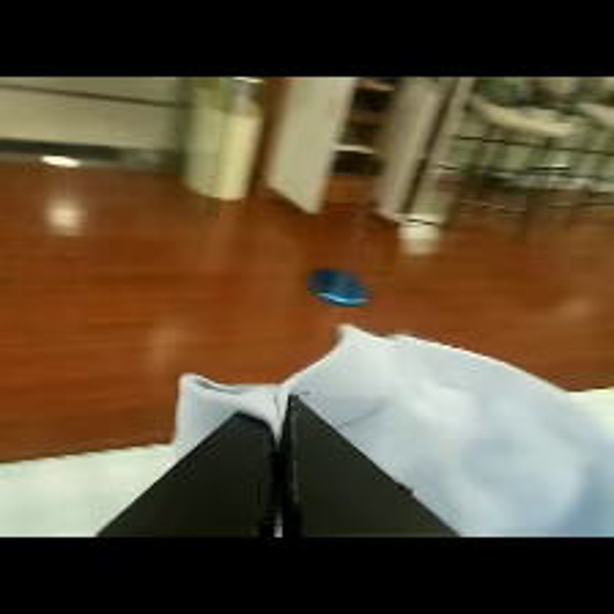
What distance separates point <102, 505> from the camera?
76.6 centimeters.
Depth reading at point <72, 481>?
78.2 centimeters.
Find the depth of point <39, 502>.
74.7 centimeters.
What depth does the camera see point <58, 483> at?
77.3 centimeters.
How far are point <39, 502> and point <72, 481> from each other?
4.6 centimeters.
